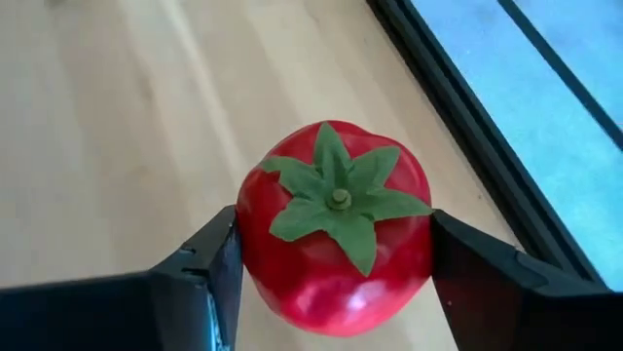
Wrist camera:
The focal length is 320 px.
Compare the depth of point 247,300 and point 147,110. Which is farther?

point 147,110

Compare the depth of point 596,143 and point 432,326. Which is farther?

point 596,143

Compare the depth of point 304,15 and point 278,194. Which is farther?

point 304,15

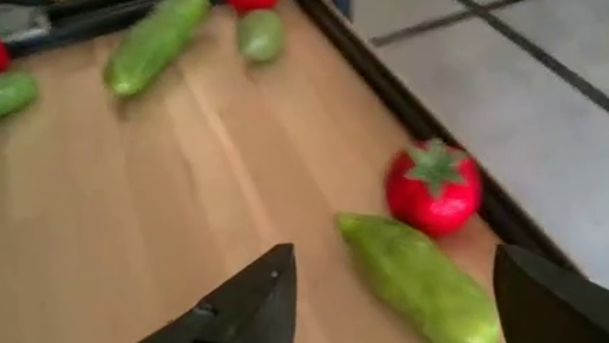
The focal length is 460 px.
Compare the depth of point 526,66 and point 363,3. Which is farther?

point 363,3

Compare the depth of point 90,211 and point 290,49. Which is farther?

point 290,49

Compare the depth of point 0,159 and point 487,208. Which is farther?

point 0,159

